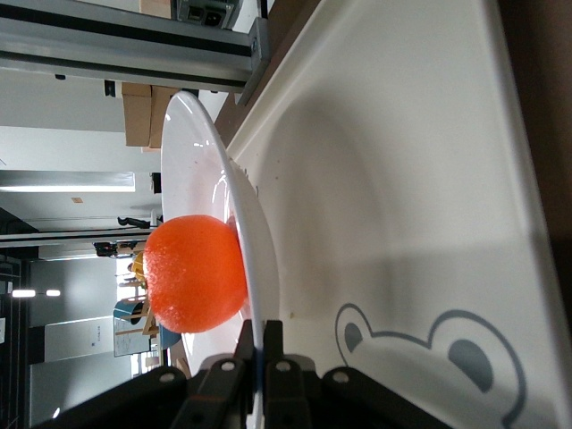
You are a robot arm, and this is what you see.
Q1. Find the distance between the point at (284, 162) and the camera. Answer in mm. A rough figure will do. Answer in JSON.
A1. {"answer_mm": 239}

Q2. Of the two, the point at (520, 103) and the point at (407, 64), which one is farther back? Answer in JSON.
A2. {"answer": "point at (407, 64)"}

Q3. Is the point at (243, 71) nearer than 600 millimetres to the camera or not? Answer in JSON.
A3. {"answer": true}

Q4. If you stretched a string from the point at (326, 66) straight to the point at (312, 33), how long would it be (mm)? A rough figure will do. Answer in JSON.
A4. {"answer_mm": 23}

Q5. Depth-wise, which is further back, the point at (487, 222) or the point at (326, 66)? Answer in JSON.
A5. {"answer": "point at (326, 66)"}

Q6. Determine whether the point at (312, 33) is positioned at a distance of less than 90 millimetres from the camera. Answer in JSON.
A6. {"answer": false}

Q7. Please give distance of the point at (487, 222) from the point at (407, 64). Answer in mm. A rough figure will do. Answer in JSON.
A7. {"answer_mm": 68}

